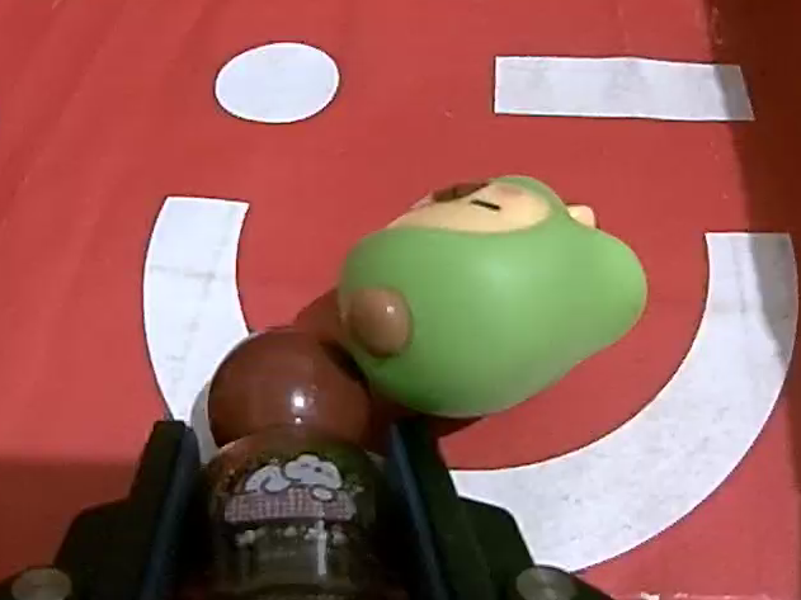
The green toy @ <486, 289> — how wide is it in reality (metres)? The green toy @ <486, 289> has a width of 0.042 m.
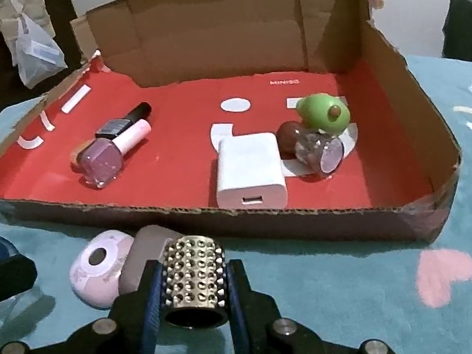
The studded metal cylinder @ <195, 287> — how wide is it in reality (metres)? The studded metal cylinder @ <195, 287> has a width of 0.023 m.
